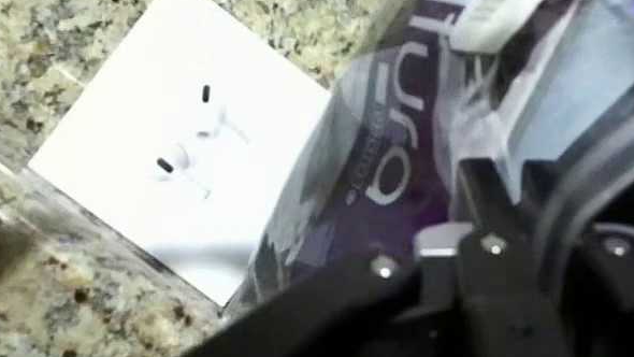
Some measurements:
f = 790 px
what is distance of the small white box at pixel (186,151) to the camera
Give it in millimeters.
Approx. 328 millimeters
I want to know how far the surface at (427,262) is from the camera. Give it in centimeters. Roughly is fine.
Approx. 13 centimeters
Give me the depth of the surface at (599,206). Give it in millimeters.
Approx. 136 millimeters
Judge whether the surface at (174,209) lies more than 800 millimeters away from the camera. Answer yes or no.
No
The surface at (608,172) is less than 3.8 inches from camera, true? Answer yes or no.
No
